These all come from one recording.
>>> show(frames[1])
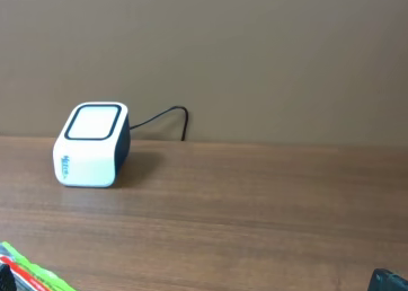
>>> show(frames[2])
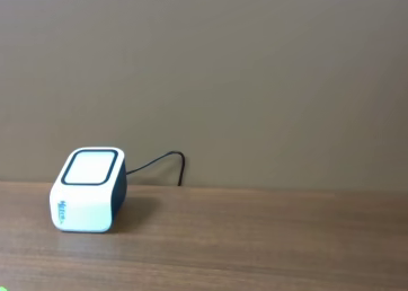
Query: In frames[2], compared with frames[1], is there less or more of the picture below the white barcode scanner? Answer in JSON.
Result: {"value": "less"}
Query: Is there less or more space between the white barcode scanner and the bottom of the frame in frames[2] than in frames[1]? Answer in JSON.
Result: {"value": "less"}
